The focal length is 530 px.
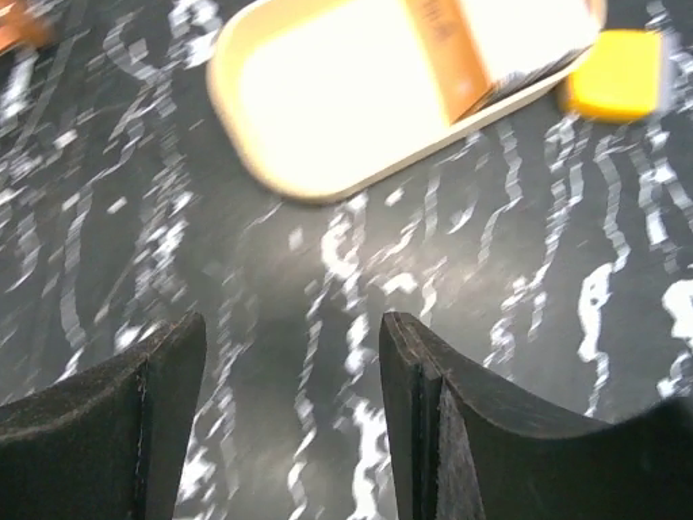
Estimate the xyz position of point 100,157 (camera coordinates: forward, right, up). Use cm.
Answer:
(29.4, -13.9, 5.8)

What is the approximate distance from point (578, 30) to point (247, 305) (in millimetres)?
211

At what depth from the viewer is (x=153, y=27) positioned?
298mm

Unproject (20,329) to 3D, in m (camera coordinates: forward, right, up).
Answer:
(0.287, -0.182, -0.039)

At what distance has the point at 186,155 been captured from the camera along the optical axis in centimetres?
29.5

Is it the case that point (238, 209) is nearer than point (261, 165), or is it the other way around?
point (261, 165)

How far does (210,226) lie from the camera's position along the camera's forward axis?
29.4 cm

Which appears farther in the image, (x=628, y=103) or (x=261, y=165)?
(x=628, y=103)

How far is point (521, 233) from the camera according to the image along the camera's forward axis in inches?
11.80

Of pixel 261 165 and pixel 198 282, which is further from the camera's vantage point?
pixel 198 282

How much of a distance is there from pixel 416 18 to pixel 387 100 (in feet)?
0.150

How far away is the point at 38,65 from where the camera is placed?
295 millimetres

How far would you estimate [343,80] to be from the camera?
0.970 ft

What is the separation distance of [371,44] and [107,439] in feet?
0.890

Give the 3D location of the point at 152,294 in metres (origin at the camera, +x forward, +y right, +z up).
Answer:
(0.291, -0.108, -0.019)

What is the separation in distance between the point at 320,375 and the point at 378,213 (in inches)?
3.75

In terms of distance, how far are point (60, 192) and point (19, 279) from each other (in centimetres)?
5.4

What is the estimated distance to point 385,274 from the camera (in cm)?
29.6

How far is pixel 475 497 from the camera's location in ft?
0.234

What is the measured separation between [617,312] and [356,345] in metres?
0.145

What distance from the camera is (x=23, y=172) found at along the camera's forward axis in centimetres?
29.2
